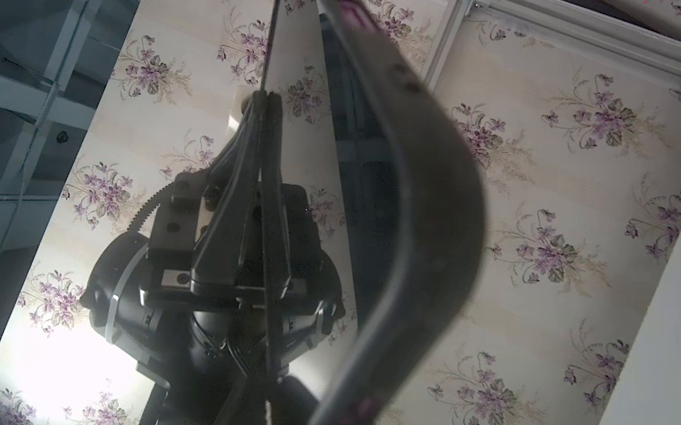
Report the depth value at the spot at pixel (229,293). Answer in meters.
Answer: Roughly 0.190 m.
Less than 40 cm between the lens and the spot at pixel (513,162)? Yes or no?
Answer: No.
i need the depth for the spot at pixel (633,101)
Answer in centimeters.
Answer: Roughly 66.3 cm.
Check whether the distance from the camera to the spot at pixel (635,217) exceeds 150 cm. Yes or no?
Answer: No.
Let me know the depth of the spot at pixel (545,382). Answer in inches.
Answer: Roughly 26.8 in.
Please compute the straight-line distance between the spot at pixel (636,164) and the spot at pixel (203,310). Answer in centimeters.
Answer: Roughly 71.4 cm.
